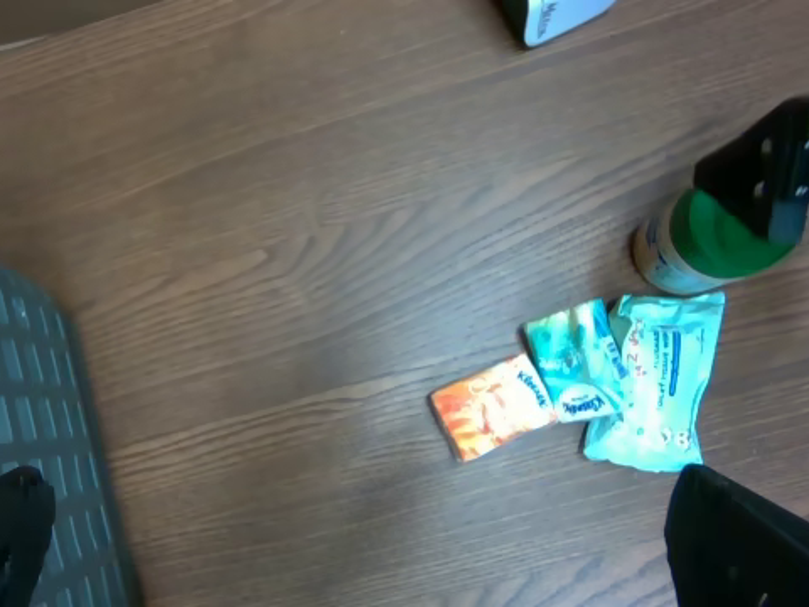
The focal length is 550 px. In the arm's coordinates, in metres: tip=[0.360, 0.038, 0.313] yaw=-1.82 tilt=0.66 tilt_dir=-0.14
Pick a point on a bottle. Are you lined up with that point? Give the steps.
Bottle: at (701, 241)
Spot straight below the gripper: (377, 433)
Error right in the image: about 0.198 m
Error up in the image: about 0.117 m
Image right, in the arm's axes = (cos(yaw), sin(yaw)) = (cos(-1.82), sin(-1.82)) = (-0.247, -0.969)
Image up, in the arm's axes = (-sin(yaw), cos(yaw)) = (0.969, -0.247)
Move = error right * image right + error up * image up = 0.198 * (-0.247, -0.969) + 0.117 * (0.969, -0.247) = (0.064, -0.221) m
Goal = tip + move = (0.360, 0.038) + (0.064, -0.221) = (0.424, -0.183) m
Distance to move = sqrt(0.064^2 + (-0.221)^2) = 0.230 m
Lined up (within 0.02 m)? 0.230 >= 0.02, so no
